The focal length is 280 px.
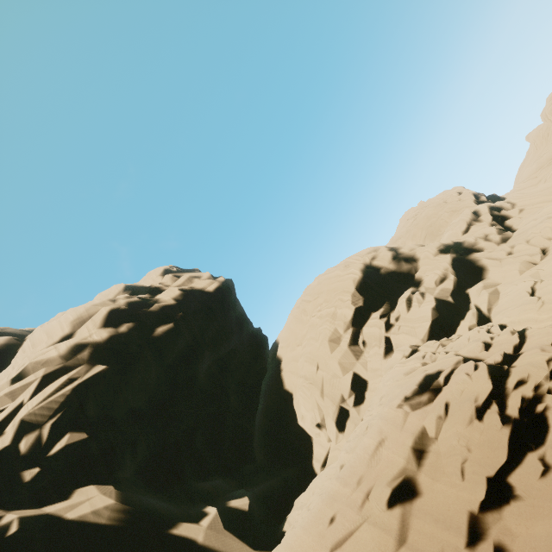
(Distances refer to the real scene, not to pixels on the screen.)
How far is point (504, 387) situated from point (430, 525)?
16.1ft

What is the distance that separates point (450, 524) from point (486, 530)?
0.85 meters

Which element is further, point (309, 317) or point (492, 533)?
point (309, 317)

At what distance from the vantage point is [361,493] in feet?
28.4

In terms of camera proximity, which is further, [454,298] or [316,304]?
[316,304]

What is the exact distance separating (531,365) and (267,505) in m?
15.0

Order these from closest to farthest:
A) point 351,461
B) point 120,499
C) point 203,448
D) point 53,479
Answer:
point 351,461 < point 120,499 < point 53,479 < point 203,448

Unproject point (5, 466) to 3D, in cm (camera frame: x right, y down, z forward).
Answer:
(-1492, 1050, 1523)

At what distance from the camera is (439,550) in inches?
275

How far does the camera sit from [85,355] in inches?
848

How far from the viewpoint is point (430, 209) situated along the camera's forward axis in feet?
138

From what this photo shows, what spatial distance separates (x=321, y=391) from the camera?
17.5m

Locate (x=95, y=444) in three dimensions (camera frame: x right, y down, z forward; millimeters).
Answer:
(-11099, 10357, 16953)

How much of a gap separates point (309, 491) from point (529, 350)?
11681mm

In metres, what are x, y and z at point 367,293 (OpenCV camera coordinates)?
(6.80, 1.31, 20.42)

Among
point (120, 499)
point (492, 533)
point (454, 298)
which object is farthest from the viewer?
point (454, 298)

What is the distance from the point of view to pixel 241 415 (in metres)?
25.2

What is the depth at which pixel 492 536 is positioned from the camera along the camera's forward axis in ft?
23.0

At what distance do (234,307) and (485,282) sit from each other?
90.0 ft

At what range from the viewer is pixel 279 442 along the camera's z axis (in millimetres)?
19953

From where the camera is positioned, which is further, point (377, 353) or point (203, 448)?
point (203, 448)

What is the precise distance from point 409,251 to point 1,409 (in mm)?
33827

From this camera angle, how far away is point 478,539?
703 centimetres
